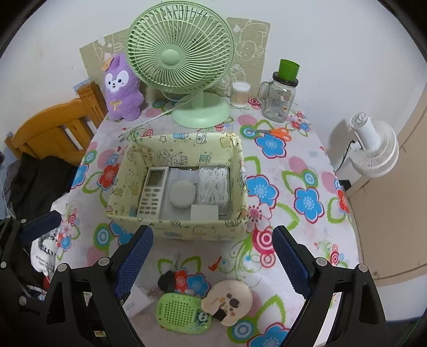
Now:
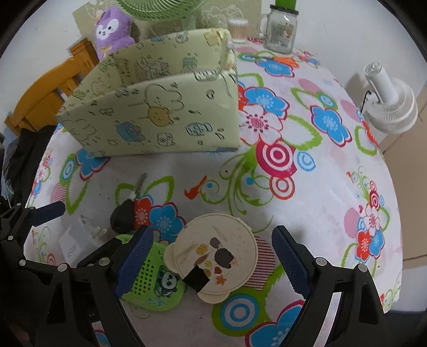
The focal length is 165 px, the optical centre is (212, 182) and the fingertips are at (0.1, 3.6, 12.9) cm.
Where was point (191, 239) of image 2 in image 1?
[216, 295]
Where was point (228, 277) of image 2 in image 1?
[236, 312]
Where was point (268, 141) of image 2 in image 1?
[260, 229]
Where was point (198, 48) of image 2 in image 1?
[213, 148]
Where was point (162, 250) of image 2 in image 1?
[198, 301]
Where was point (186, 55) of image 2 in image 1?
[203, 153]
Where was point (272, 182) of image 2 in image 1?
[261, 257]
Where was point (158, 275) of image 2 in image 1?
[196, 314]
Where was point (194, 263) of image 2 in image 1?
[218, 307]
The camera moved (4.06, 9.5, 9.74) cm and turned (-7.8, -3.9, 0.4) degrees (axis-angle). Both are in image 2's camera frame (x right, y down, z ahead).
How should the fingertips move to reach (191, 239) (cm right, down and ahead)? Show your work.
Match in image 1: (216, 295)
Lens distortion: too large to triangulate
Depth ~ 13.5 cm
Right of the camera ~ -1.7 cm
Down from the camera ~ 4.9 cm
From the fingertips = (right, down, depth) - fingertips = (-1.7, 4.9, 13.5) - (0.1, 3.6, 12.9) = (-1.8, 1.3, 0.6) cm
Would the fingertips close on that exact spot? maybe
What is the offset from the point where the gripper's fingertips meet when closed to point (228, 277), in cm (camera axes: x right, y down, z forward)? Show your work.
Match in image 1: (236, 312)
Lens distortion: too large to triangulate
Depth ~ 12.2 cm
Right of the camera ~ 1.4 cm
Down from the camera ~ 8.0 cm
From the fingertips = (right, down, depth) - fingertips = (1.4, 8.0, 12.2) - (0.1, 3.6, 12.9) = (1.3, 4.4, -0.7) cm
Would the fingertips close on that exact spot? no
